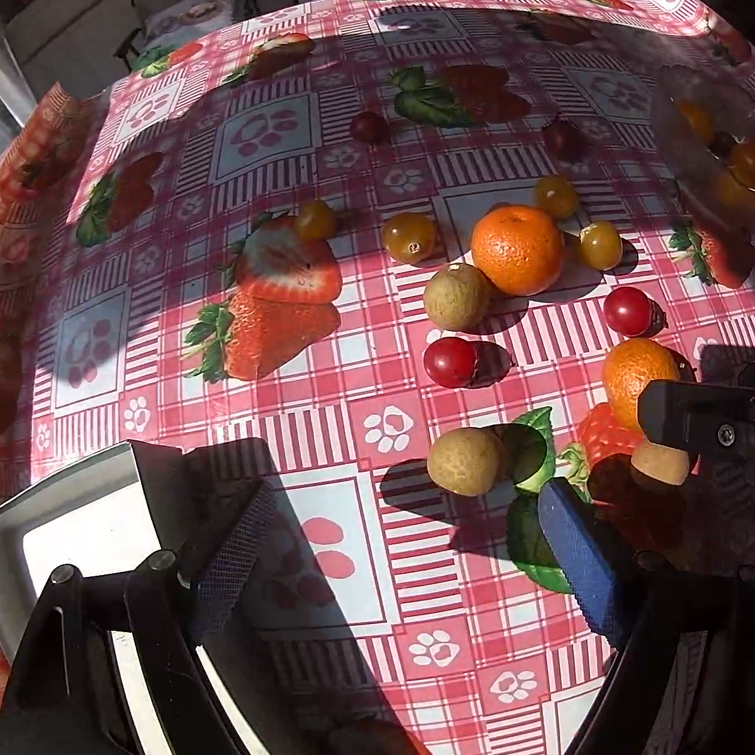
The translation of the brownish-yellow round fruit seen at x=466, y=461 that puts it where the small yellow tomato seen at x=557, y=198 is, in camera coordinates, is 5.0 cm to the right, 11.0 cm up and 3.2 cm forward.
With respect to the red checked strawberry-print cloth seen at x=107, y=229, the brownish-yellow round fruit seen at x=466, y=461 is positioned to the right in the frame.
Pushing the brownish-yellow round fruit seen at x=466, y=461 to the red checked strawberry-print cloth seen at x=107, y=229 moves it, in depth from the camera, farther
Sliding the red checked strawberry-print cloth seen at x=107, y=229 over to the brownish-yellow round fruit seen at x=466, y=461 would move it in the image in this vertical direction: down.
